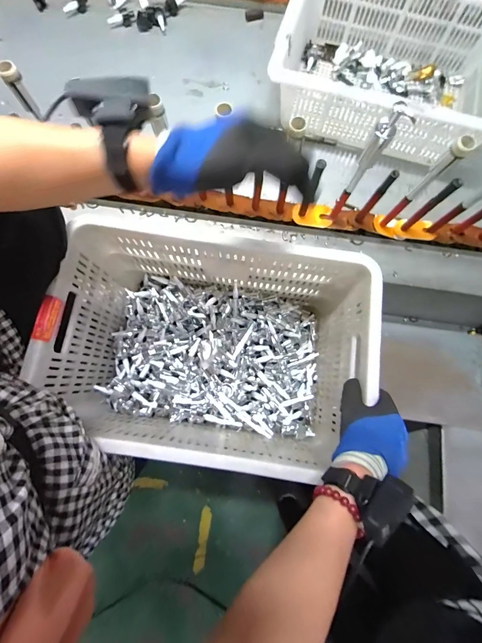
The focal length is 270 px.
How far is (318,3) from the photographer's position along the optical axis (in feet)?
2.237

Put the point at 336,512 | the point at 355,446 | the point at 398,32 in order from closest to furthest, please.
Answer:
1. the point at 336,512
2. the point at 355,446
3. the point at 398,32

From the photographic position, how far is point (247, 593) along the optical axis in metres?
0.259

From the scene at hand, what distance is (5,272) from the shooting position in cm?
37.0

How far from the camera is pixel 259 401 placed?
61.7 cm

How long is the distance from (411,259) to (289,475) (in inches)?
20.33

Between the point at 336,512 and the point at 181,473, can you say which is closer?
the point at 336,512

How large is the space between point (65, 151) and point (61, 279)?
24.9cm

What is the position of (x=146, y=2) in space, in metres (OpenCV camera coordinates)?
(-0.260, -0.883, 0.755)

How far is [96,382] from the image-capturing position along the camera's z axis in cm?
59.4

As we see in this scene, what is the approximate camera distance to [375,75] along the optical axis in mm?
710

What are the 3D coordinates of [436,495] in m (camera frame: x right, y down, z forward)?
(0.535, 0.477, 0.748)

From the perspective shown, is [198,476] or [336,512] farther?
[198,476]

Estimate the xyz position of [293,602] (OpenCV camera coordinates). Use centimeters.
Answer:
(4.6, 24.7, 24.0)

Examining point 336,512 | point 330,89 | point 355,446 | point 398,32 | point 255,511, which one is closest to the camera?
point 336,512

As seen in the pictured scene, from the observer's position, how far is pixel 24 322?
1.332 feet

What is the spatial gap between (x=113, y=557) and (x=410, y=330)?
1.633 m

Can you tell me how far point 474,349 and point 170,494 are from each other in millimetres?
1396

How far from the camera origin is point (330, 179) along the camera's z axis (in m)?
0.670

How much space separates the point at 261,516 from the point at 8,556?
4.219ft

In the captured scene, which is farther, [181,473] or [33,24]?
[181,473]

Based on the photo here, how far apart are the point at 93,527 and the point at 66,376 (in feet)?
0.793

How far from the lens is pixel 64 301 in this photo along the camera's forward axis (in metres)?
0.453
